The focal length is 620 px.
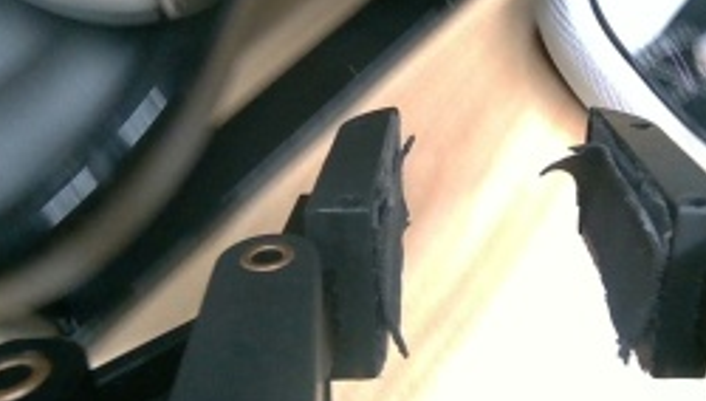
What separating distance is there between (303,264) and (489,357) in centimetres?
16.7

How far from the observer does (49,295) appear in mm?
147

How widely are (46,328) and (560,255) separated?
0.178 meters

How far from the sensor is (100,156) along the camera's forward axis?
0.446ft

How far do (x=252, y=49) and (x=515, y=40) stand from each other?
0.113 meters

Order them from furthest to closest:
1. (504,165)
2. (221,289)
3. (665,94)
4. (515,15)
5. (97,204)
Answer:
(515,15)
(504,165)
(665,94)
(97,204)
(221,289)

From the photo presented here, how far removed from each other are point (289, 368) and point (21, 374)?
1.07 inches

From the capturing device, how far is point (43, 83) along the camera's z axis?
14.2cm

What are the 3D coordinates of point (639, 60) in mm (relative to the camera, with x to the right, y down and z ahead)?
(108, -53, 216)

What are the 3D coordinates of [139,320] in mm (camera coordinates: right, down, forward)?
(-73, 42, 232)

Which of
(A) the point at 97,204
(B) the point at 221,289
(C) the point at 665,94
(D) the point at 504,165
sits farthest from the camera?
(D) the point at 504,165

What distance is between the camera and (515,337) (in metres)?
0.226

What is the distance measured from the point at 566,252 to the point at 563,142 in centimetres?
4.8

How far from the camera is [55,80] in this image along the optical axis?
0.467 ft

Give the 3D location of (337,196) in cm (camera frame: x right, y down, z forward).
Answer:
(-0.2, -0.1, 8.3)

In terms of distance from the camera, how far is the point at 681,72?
210mm

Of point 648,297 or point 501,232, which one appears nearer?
point 648,297

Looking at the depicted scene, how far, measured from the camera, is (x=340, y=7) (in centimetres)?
26.3

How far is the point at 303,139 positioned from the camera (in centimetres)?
24.5

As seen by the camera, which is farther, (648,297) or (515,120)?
(515,120)

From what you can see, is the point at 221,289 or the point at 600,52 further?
the point at 600,52

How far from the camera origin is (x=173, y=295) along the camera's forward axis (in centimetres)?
23.4

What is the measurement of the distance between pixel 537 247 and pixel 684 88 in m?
0.082
